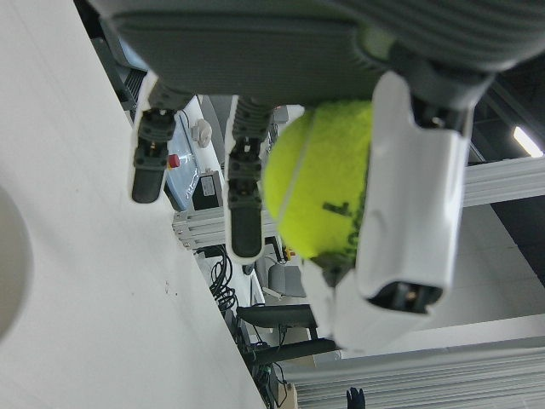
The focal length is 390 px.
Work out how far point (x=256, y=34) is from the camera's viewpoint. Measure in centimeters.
Point (x=256, y=34) sits about 8.3 cm away.
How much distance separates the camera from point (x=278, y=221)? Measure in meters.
Point (x=278, y=221) sits about 0.126 m away.
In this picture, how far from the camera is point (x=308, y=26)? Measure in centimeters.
About 8.1 cm from the camera.
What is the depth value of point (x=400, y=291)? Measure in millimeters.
80 mm.
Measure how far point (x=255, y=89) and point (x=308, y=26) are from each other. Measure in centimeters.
~2.7 cm
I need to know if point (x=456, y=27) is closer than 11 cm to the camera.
yes
